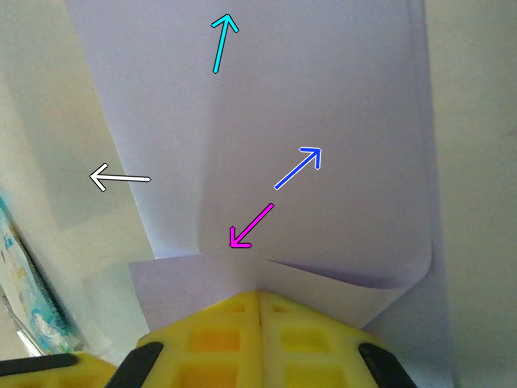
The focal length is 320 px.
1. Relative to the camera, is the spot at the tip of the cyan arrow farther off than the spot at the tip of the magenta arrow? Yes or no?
No
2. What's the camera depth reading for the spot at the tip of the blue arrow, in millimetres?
65 millimeters
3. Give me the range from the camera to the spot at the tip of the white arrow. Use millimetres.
139 millimeters
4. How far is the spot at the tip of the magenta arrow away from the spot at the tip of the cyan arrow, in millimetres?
59 millimeters
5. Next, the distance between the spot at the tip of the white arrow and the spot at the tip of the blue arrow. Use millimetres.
113 millimeters
